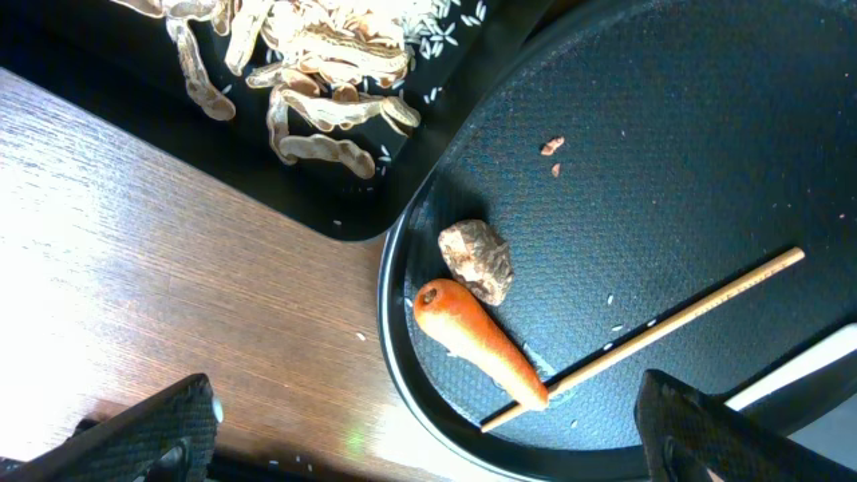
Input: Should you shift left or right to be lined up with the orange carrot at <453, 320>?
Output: right
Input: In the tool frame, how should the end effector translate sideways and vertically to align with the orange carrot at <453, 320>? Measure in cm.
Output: right by 1.2, down by 7.5
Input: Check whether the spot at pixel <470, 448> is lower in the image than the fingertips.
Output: yes
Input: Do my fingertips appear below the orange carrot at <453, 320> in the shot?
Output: yes
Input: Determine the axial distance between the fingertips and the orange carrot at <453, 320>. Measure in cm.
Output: 12.9
